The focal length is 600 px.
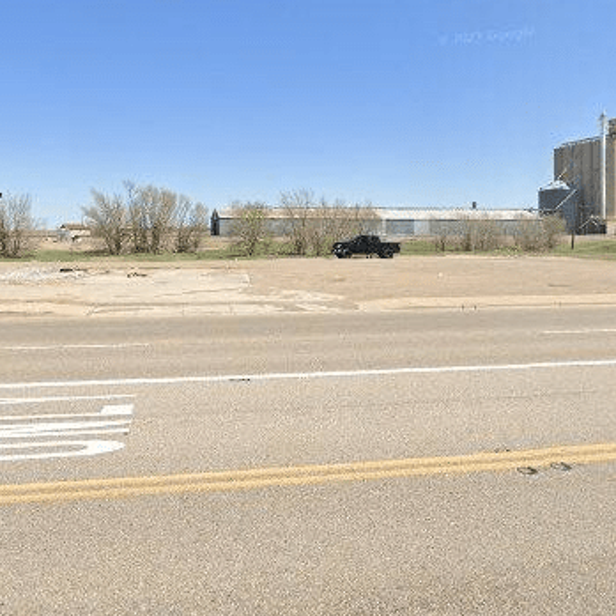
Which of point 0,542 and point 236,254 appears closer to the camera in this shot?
point 0,542

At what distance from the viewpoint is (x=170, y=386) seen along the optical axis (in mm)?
7129

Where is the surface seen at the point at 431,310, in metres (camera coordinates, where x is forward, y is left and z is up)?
(15.68, -3.11, 0.00)

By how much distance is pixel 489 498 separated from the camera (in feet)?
14.1

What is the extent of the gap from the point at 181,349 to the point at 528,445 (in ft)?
19.2

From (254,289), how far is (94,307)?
21.1 ft

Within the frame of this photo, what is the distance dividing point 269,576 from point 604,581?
67.3 inches

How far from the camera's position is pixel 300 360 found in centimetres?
891

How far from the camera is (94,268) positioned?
101 feet

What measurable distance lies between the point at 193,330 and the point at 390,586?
924 centimetres

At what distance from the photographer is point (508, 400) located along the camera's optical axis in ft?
22.2

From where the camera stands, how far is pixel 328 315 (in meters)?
14.4

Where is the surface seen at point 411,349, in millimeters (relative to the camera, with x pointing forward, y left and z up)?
(9872, -1629, -621)

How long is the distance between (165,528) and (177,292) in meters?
15.9

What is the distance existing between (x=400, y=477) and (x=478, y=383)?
3270 millimetres

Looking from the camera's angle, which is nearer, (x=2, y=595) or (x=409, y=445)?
(x=2, y=595)

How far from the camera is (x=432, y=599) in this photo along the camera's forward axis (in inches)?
124

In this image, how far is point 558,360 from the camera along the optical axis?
905cm

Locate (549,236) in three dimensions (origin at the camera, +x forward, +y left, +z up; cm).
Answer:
(5606, -2205, 683)

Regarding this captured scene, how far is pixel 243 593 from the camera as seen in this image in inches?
123

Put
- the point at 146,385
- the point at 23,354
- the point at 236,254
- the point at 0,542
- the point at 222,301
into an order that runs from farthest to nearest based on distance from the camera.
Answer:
the point at 236,254 > the point at 222,301 > the point at 23,354 > the point at 146,385 > the point at 0,542

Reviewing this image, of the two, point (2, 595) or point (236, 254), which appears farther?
point (236, 254)

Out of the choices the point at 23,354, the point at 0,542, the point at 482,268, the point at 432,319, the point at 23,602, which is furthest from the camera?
the point at 482,268
